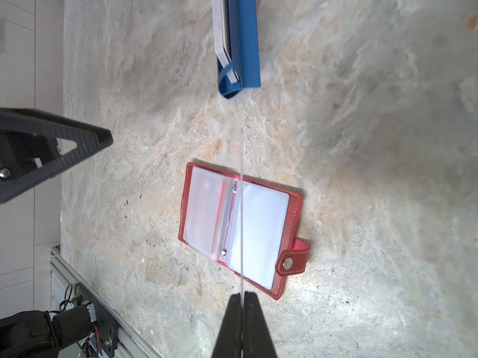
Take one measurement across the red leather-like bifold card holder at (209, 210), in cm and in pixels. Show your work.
Real span ~ 10.2 cm
Edge pixels: (229, 268), (257, 181)
Apparent span = sqrt((257 - 229)**2 + (268 - 181)**2) = 91 px
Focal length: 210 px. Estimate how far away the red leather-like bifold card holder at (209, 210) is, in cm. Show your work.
Distance = focal length * real span / apparent span = 210 * 10.2 / 91 = 23.5 cm
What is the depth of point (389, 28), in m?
0.158
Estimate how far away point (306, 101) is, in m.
0.195
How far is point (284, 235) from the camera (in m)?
0.206
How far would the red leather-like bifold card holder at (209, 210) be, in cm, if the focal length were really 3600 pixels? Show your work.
Distance = focal length * real span / apparent span = 3600 * 10.2 / 91 = 403.5 cm
